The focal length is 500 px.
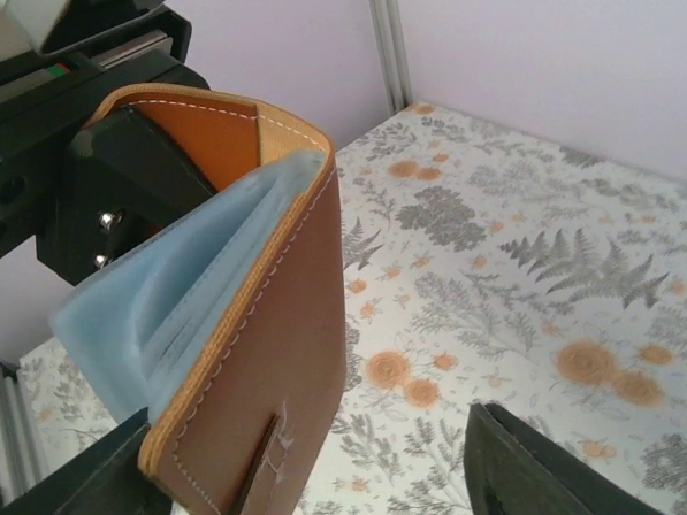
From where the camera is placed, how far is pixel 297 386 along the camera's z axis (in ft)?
0.359

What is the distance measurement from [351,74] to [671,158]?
44.8 cm

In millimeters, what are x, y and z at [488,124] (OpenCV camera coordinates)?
(210, -194, 734)

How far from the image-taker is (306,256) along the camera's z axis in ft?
0.329

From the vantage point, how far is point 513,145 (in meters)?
0.683

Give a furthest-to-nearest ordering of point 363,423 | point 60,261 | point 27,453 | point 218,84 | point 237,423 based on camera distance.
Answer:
point 218,84
point 27,453
point 363,423
point 60,261
point 237,423

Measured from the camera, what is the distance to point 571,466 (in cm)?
6.9

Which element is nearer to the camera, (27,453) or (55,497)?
(55,497)

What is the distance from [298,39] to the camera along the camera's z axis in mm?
693

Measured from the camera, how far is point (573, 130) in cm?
63.9

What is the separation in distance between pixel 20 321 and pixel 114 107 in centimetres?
63.2

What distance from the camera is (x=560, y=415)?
410 millimetres

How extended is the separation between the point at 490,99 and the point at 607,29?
0.640 feet

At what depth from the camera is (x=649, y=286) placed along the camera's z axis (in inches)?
18.83

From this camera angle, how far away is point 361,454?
1.383 feet

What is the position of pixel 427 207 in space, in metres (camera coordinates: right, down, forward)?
(0.105, -0.063, 0.633)

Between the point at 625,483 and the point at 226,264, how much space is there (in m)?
0.392

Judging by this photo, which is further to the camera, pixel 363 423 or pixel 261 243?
pixel 363 423

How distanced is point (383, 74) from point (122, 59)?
0.723m

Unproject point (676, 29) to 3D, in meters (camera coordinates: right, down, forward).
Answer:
(0.315, -0.217, 0.484)

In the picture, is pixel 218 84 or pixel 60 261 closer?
pixel 60 261

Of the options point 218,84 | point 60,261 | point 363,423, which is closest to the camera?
point 60,261

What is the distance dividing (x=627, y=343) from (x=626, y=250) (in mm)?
117
